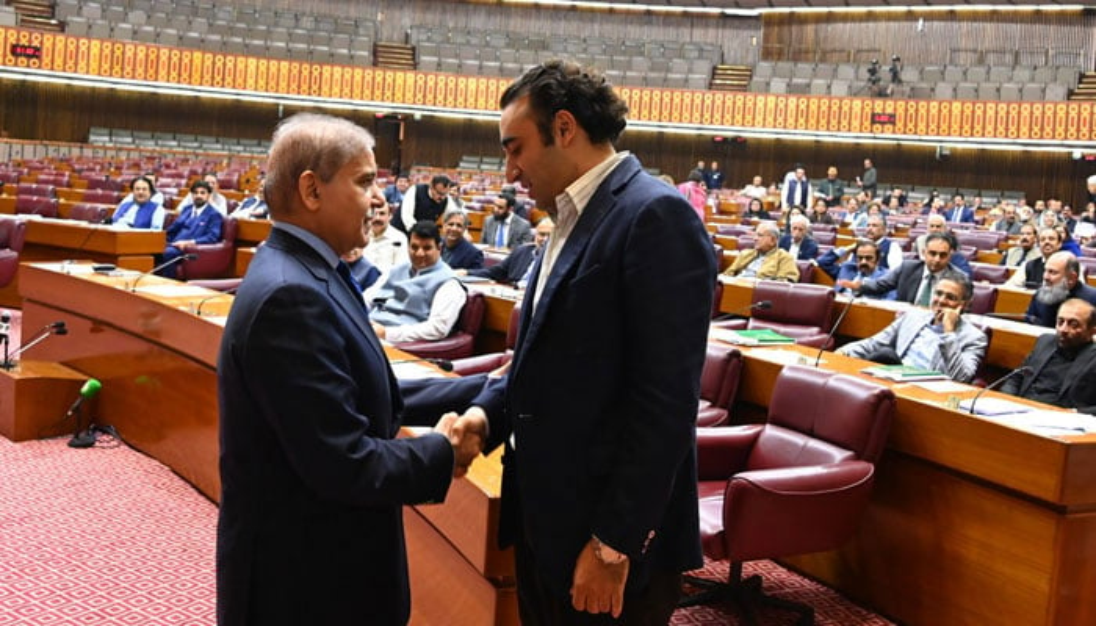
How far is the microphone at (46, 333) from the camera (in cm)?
482.0
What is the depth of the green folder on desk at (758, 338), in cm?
418.0
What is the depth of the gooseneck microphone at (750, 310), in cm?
627.5
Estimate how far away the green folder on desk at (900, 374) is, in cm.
342.8
